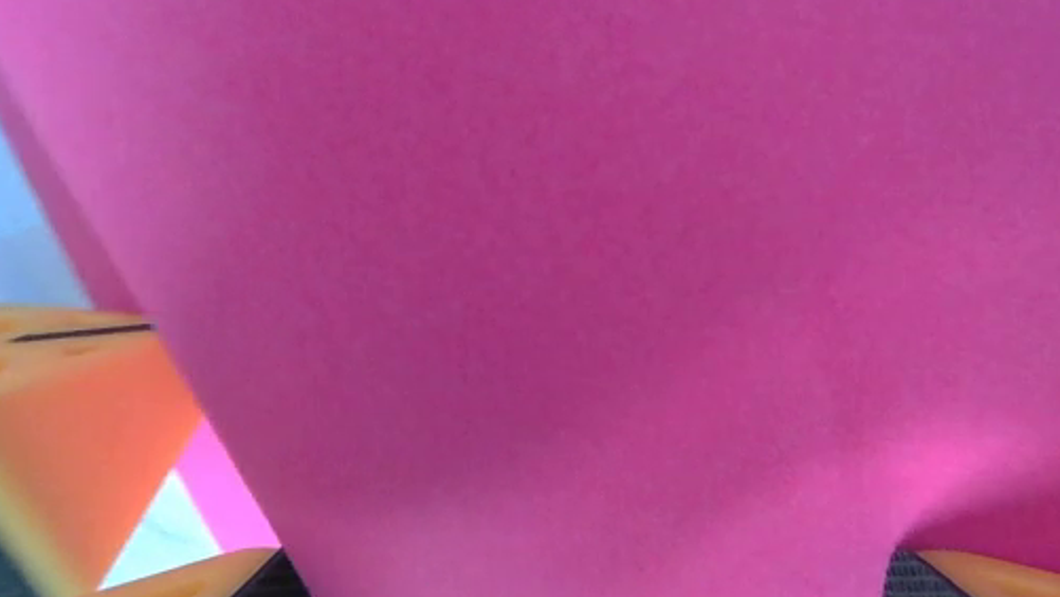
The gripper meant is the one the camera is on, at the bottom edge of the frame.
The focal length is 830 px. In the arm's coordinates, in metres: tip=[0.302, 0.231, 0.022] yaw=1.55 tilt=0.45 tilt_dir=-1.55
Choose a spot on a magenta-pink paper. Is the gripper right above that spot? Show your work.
Magenta-pink paper: pixel (656, 193)
Where the gripper would land: (637, 530)
Error right in the picture ≈ 0.000 m
Error up in the picture ≈ 0.043 m
Picture right, in the arm's axes = (cos(yaw), sin(yaw)) = (cos(1.55), sin(1.55)) = (0.021, 1.000)
Picture up, in the arm's axes = (-sin(yaw), cos(yaw)) = (-1.000, 0.021)
Move = error right · picture right + error up · picture up = 0.000 · (0.021, 1.000) + 0.043 · (-1.000, 0.021) = (-0.043, 0.001) m
New position = tip + move = (0.302, 0.231) + (-0.043, 0.001) = (0.259, 0.232) m
Distance to move = √((-0.043)² + 0.001²) = 0.043 m
Lined up (within 0.02 m)? 0.043 ≥ 0.02, so no
